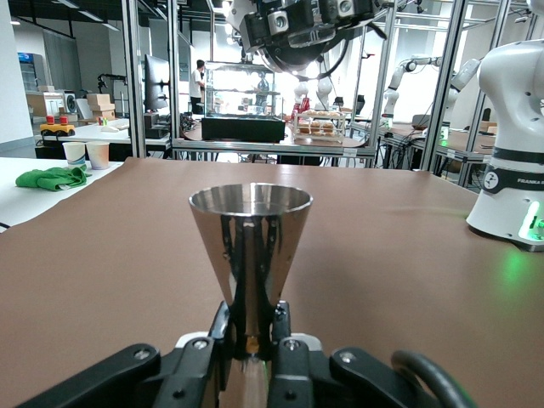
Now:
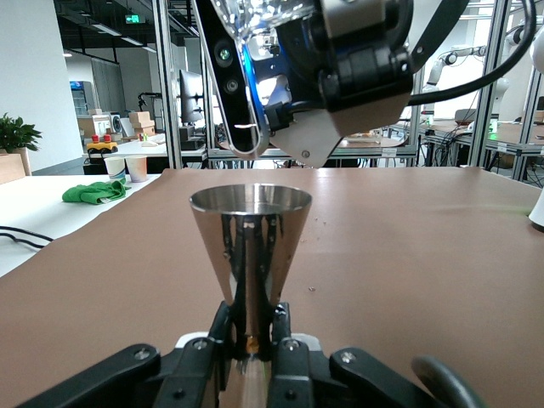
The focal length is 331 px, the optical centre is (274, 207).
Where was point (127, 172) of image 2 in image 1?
[87, 159]
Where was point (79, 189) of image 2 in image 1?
[35, 174]
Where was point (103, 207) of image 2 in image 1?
[62, 194]
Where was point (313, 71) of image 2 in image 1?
moved
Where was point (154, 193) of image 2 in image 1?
[117, 182]
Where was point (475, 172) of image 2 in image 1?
[425, 177]
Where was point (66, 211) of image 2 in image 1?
[21, 196]
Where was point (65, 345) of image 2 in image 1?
[32, 333]
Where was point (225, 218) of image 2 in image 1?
moved
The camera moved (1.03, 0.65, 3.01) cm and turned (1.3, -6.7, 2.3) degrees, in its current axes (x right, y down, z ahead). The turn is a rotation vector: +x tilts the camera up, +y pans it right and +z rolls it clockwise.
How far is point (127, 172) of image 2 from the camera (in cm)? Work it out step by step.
Match in image 1: (87, 159)
Lens distortion: small
Without the rotation = (87, 159) rotated by (-1.3, 6.7, -2.3) degrees = (134, 175)
Disparity in x = 134 - 127 = 7 px, too small to triangulate
Depth by eye ~ 118.5 cm
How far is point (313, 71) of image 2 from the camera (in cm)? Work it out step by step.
Match in image 1: it moved, so can't triangulate
Depth by eye ~ 18.2 cm
